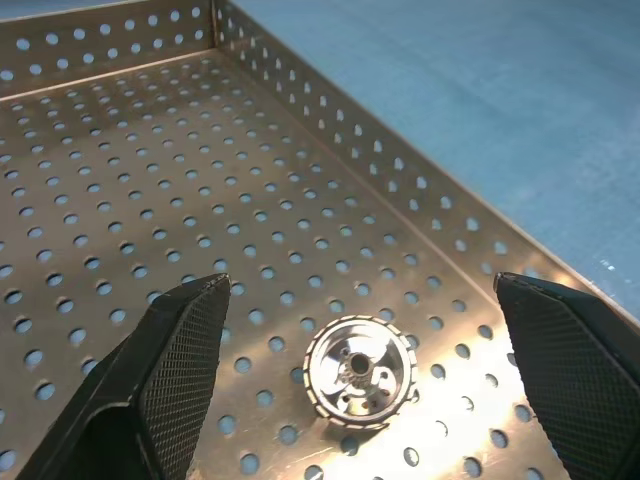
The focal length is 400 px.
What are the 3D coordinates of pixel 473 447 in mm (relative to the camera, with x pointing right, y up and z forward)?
(66, -86, 162)

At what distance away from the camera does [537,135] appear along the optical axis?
29.6 centimetres

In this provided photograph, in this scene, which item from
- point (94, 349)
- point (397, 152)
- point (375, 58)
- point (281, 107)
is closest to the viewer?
point (94, 349)

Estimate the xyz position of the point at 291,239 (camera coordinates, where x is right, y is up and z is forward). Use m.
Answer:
(-0.012, 0.000, 0.215)

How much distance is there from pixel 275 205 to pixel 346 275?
59 millimetres

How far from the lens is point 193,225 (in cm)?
21.4

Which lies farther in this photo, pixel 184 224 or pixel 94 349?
pixel 184 224

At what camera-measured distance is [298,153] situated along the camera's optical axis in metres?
0.255

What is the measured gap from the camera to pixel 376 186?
23.7 cm

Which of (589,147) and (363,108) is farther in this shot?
(589,147)

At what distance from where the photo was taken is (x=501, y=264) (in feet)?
0.612

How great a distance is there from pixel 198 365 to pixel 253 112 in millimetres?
226

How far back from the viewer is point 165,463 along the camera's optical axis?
6.3cm

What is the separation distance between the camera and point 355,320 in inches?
6.51

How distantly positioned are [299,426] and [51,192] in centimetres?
18.2

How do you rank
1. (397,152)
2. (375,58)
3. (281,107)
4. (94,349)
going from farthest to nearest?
1. (375,58)
2. (281,107)
3. (397,152)
4. (94,349)

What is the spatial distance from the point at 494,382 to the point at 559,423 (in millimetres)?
115

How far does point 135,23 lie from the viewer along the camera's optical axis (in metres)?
0.273

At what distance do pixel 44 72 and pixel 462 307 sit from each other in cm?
30.1

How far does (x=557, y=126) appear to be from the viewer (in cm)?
30.6

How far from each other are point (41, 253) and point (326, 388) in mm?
155

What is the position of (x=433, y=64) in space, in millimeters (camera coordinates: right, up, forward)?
(107, 156, 351)

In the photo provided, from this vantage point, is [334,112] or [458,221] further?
[334,112]
